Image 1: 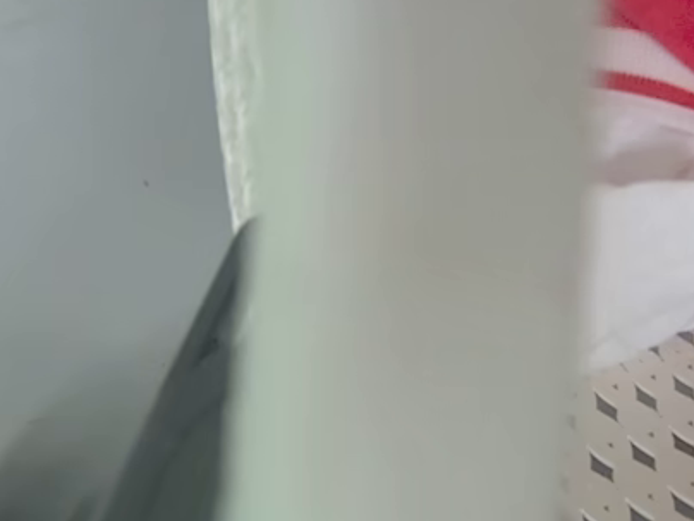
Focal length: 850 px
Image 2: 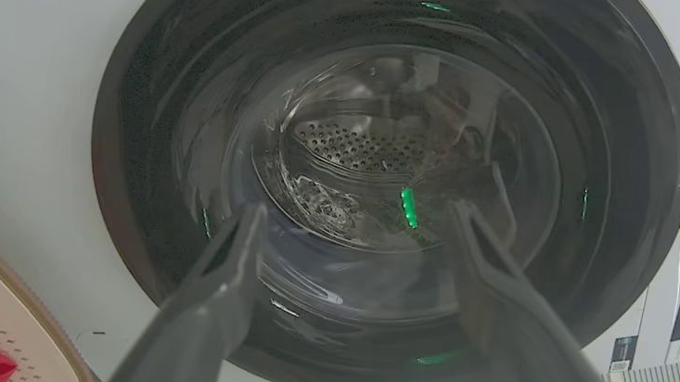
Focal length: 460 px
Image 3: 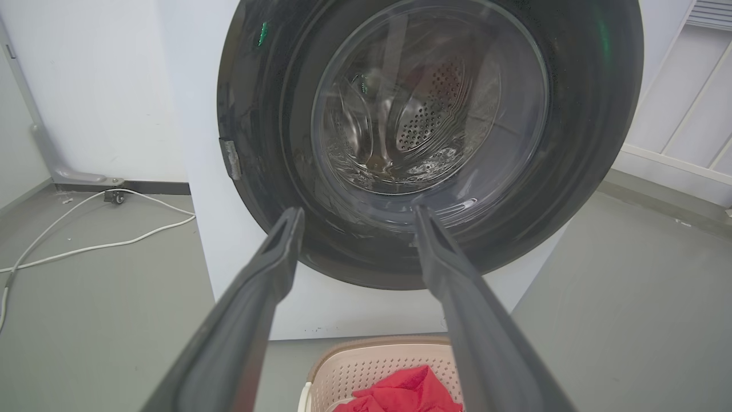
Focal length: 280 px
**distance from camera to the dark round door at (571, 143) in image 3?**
367 mm

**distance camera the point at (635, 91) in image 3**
316 mm

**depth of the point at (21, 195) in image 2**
483 mm

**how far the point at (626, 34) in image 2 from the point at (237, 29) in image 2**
270 mm

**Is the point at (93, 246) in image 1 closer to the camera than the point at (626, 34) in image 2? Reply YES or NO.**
NO

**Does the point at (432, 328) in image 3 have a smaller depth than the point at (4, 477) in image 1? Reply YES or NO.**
NO

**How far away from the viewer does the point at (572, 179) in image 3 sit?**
389 mm

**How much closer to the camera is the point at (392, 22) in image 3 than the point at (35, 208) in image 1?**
86 mm

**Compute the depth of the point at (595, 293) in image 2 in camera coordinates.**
418 mm

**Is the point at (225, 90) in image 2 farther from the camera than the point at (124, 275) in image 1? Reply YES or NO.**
NO

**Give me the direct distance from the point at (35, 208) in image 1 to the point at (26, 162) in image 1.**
24 mm

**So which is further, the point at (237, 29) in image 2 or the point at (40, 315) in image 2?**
the point at (40, 315) in image 2

